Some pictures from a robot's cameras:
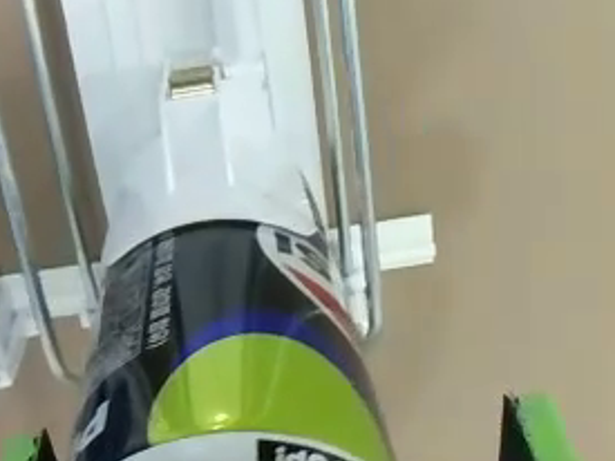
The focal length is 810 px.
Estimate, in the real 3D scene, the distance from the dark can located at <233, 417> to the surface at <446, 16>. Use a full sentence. From the dark can located at <233, 417> to the surface at <446, 16> it is 153 millimeters.
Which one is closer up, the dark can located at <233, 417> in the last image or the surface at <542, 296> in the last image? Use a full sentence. Looking at the dark can located at <233, 417> in the last image and the surface at <542, 296> in the last image, the camera sits closer to the dark can located at <233, 417> in the last image.
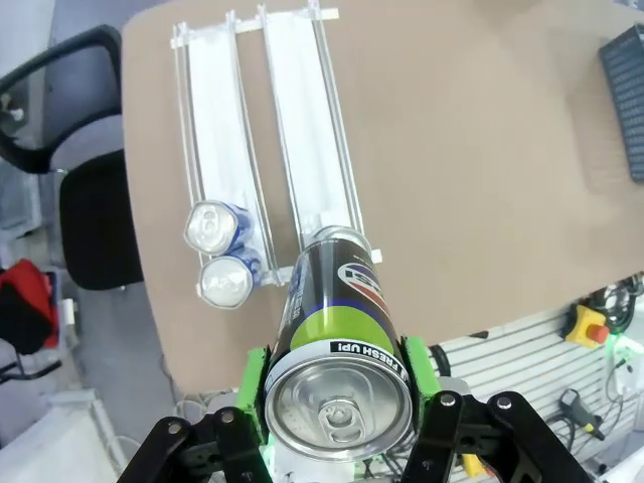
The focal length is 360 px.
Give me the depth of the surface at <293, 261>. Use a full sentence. In camera coordinates, the surface at <293, 261> has a depth of 474 millimeters.
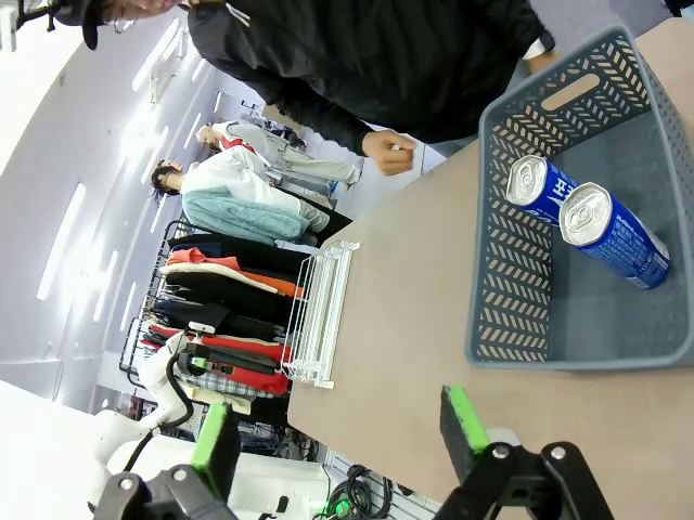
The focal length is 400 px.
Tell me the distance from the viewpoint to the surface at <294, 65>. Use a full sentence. The range from the camera to the surface at <294, 65> is 623 millimeters.
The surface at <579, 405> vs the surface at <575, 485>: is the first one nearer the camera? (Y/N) N
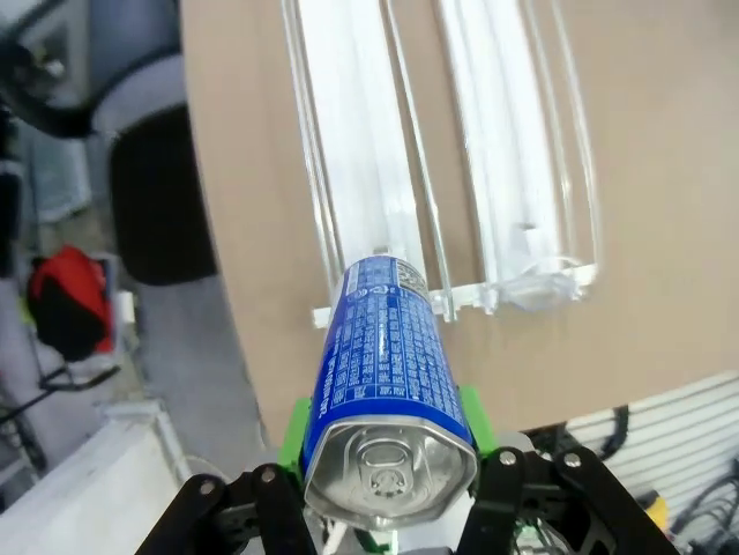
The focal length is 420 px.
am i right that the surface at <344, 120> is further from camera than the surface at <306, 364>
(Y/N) N
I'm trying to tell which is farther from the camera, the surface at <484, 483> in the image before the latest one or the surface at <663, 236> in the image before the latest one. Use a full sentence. Comparing how far the surface at <484, 483> in the image before the latest one and the surface at <663, 236> in the image before the latest one are from the camera, the farther is the surface at <663, 236> in the image before the latest one.
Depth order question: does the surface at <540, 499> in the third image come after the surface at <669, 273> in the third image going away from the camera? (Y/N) N
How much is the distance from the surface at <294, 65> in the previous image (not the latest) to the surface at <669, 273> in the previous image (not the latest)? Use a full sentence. The surface at <294, 65> in the previous image (not the latest) and the surface at <669, 273> in the previous image (not the latest) are 636 millimeters apart.
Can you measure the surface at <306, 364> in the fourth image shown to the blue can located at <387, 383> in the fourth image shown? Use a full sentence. The surface at <306, 364> in the fourth image shown and the blue can located at <387, 383> in the fourth image shown sit about 266 millimeters from each other.
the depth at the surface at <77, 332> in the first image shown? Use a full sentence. Looking through the camera, the surface at <77, 332> in the first image shown is about 257 millimeters away.
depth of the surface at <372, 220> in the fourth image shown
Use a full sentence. The surface at <372, 220> in the fourth image shown is at a depth of 334 millimeters.
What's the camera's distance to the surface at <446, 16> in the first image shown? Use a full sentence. Seen from the camera, the surface at <446, 16> in the first image shown lies at a depth of 228 millimeters.
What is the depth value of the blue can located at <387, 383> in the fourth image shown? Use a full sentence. By my estimate, the blue can located at <387, 383> in the fourth image shown is 122 millimeters from the camera.
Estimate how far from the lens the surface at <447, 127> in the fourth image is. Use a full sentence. Looking through the camera, the surface at <447, 127> in the fourth image is about 315 millimeters away.
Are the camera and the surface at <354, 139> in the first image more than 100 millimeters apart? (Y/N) Y
